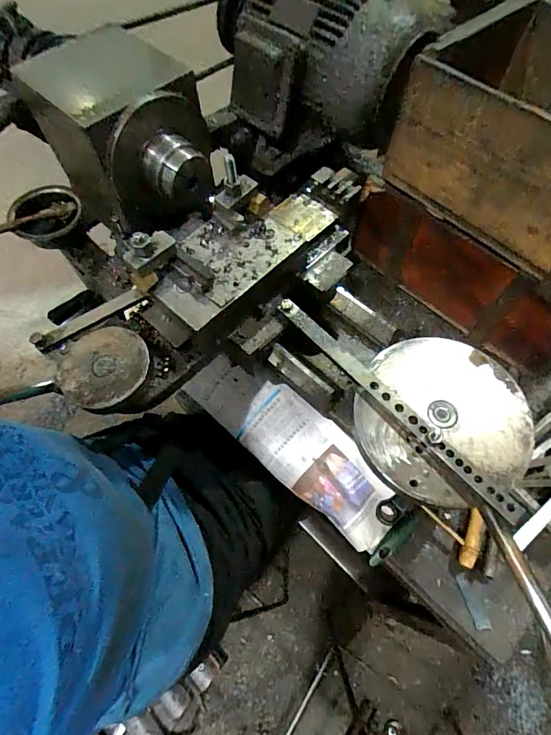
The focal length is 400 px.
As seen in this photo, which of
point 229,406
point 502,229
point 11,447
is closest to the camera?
point 11,447

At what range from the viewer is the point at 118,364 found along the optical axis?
439 millimetres

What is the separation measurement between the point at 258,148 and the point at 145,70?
0.224 meters

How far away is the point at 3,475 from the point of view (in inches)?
11.47

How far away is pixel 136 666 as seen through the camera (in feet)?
1.378

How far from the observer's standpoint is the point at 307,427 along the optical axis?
1.799 ft

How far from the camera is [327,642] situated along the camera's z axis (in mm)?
1055

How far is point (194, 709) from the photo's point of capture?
100.3 centimetres

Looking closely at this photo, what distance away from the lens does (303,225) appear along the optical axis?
0.545 metres

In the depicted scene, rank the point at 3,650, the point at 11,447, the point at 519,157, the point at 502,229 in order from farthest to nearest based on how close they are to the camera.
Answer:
the point at 502,229, the point at 519,157, the point at 11,447, the point at 3,650

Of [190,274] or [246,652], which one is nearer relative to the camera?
[190,274]

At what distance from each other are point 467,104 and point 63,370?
1.731 feet

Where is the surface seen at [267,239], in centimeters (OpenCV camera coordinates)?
(-0.9, -15.4, 47.9)

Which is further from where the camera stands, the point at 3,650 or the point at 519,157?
the point at 519,157

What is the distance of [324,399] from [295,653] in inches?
36.54

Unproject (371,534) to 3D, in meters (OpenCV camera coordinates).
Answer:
(0.120, 0.211, 0.500)

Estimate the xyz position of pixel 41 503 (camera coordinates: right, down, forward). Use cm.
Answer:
(-17.9, 10.4, 30.4)

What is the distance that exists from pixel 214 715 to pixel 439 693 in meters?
0.568

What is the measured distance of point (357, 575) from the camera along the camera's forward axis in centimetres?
95.8

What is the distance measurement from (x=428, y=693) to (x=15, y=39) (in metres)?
1.562

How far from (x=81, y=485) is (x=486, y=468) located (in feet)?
1.310

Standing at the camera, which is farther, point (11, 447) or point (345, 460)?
point (345, 460)

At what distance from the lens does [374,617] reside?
1.078m
